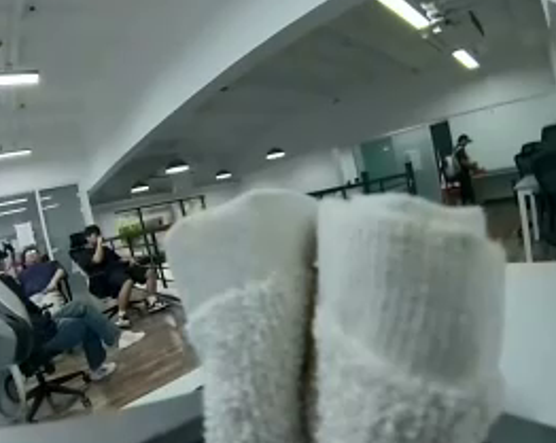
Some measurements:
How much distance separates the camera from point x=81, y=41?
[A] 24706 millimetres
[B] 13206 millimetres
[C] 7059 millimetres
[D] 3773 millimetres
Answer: D
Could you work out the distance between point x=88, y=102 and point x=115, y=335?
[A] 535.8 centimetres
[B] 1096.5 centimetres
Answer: A
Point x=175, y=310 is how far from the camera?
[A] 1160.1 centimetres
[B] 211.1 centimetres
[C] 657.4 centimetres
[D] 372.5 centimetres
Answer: D
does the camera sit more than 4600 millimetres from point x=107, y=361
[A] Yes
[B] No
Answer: B
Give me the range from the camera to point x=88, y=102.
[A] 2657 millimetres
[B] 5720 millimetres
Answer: B
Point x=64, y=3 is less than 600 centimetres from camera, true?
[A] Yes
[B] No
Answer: A
